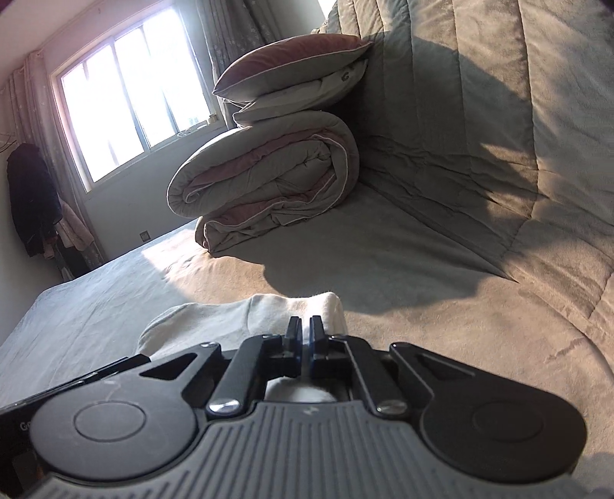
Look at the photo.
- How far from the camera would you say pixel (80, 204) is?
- Approximately 1885 mm
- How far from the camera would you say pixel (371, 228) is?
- Approximately 534 mm
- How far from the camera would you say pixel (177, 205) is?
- Approximately 692 mm
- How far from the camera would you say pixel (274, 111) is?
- Approximately 629 mm
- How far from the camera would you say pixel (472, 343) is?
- Approximately 235 mm
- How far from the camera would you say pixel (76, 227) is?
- Approximately 1826 mm
